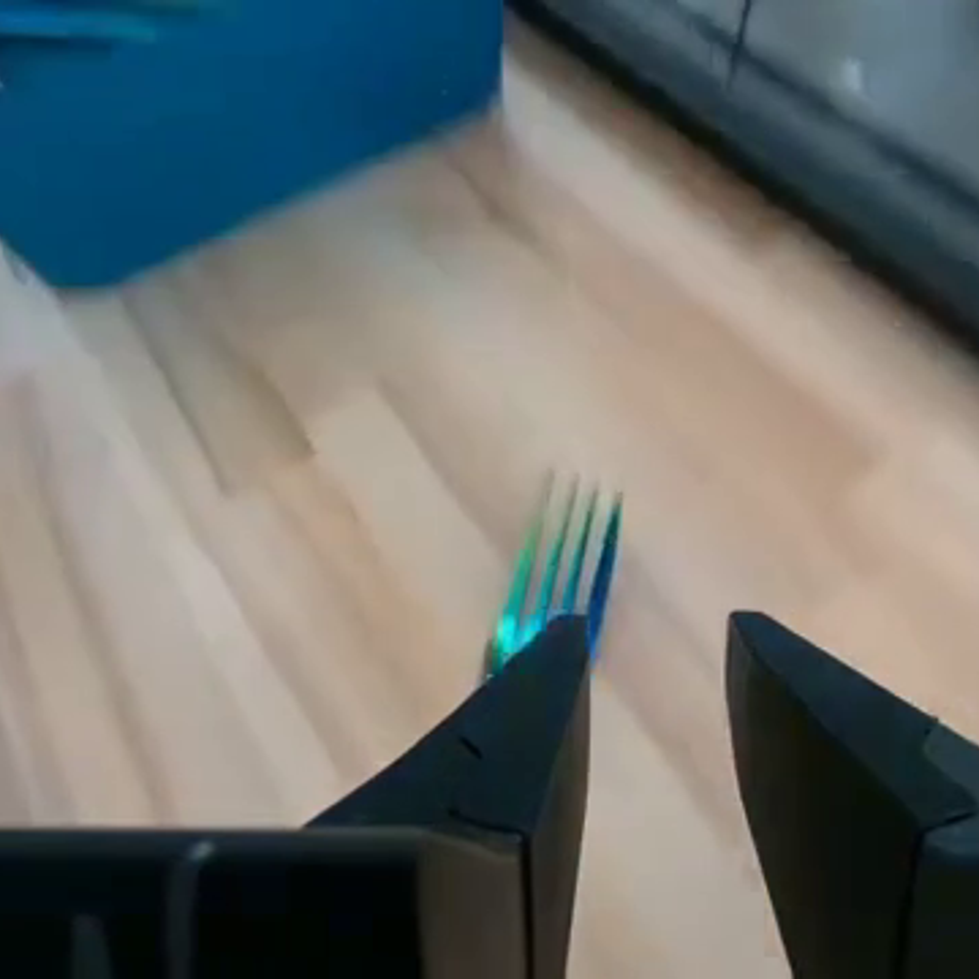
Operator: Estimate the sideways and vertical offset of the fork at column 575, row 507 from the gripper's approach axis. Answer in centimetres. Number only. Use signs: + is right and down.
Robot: -1.2, 2.5
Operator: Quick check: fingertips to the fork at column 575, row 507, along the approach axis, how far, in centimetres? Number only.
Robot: 11.0
